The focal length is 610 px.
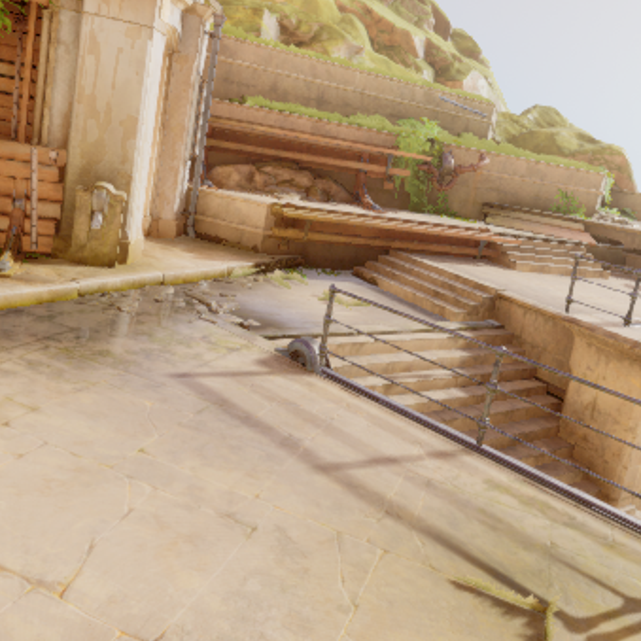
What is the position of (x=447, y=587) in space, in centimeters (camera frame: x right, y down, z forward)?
(79, 162, 398)

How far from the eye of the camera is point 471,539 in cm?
449

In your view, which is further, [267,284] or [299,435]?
[267,284]

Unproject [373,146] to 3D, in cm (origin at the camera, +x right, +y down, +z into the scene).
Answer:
(138, -452, 1510)

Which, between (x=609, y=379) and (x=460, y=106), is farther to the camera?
(x=460, y=106)

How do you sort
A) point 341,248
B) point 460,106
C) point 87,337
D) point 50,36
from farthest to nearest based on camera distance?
point 460,106 → point 341,248 → point 50,36 → point 87,337

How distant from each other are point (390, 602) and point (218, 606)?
100cm

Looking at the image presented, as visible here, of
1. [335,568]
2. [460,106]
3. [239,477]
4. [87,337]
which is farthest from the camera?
[460,106]

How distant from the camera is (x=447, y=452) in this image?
5690 millimetres

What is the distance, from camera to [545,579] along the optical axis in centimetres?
421

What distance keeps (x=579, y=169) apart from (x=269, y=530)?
53.7 feet

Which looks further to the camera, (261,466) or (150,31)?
(150,31)

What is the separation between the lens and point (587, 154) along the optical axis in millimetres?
21330

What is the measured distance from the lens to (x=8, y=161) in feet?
28.1

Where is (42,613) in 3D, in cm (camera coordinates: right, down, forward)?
(-139, 144, 329)

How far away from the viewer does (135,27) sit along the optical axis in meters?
8.41

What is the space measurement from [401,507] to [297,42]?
57.9ft

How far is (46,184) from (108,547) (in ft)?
21.8

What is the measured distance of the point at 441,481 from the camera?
5.19m

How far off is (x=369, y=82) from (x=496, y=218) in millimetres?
5116

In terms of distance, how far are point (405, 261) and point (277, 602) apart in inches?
381

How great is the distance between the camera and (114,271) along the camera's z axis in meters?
9.03

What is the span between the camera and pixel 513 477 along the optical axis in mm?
5459
